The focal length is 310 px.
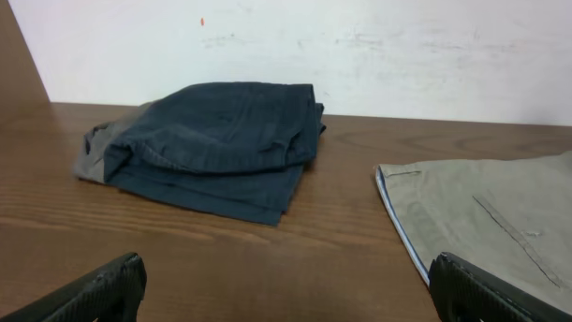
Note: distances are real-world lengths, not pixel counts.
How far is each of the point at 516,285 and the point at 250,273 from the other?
24.6 cm

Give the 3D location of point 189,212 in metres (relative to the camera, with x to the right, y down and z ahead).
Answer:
(-0.113, 0.061, 0.357)

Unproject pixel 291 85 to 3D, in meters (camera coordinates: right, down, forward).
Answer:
(0.009, -0.126, 0.509)

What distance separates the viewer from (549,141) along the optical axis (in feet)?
1.711

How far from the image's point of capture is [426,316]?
0.251 meters

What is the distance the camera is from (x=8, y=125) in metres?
0.547

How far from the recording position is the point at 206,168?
1.177ft

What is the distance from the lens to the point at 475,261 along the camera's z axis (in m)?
0.297

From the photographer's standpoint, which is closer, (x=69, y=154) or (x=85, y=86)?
(x=69, y=154)

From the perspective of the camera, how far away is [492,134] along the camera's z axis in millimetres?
542

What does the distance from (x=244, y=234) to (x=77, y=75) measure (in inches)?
20.44

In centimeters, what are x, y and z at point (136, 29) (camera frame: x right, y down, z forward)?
(-26.9, -23.6, 54.5)

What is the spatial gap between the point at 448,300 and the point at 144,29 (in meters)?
0.613

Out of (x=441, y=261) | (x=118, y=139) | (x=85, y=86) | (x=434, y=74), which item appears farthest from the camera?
(x=85, y=86)

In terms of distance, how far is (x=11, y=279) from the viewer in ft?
0.912

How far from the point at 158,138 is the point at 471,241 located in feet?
1.235

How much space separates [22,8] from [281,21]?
18.30 inches

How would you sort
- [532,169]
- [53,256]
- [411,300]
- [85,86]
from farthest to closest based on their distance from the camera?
1. [85,86]
2. [532,169]
3. [53,256]
4. [411,300]

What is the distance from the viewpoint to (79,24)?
54.9 centimetres

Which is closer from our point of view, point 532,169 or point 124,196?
point 124,196

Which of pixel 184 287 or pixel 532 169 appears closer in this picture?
pixel 184 287

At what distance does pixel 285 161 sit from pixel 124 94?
418mm

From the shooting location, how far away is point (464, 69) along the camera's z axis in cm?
53.6
